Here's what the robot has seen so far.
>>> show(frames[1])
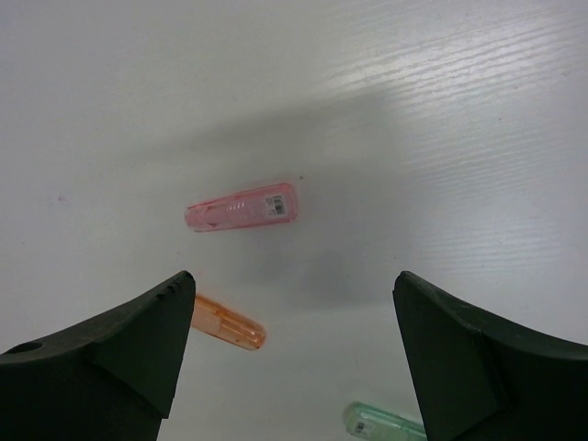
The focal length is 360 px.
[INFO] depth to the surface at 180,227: 11 in.
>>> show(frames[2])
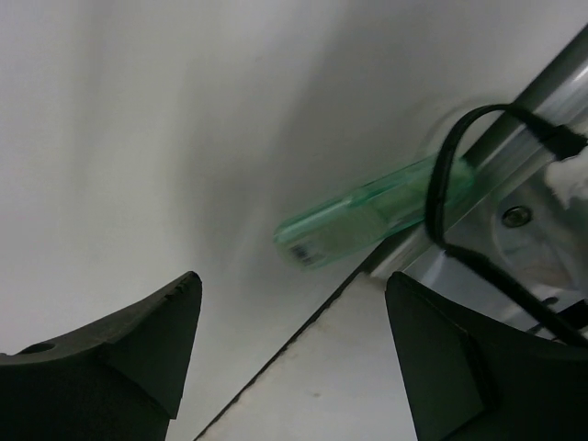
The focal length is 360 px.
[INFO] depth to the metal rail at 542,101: 5 in.
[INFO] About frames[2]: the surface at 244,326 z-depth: 9 in.
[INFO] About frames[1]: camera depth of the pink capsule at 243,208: 10 in.
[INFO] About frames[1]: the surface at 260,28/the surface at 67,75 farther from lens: The surface at 67,75.
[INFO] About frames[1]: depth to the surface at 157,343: 4 in.
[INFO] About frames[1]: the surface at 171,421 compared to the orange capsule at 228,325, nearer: The orange capsule at 228,325.
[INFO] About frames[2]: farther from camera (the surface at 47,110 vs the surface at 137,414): The surface at 47,110.
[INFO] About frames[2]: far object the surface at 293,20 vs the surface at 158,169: The surface at 158,169.
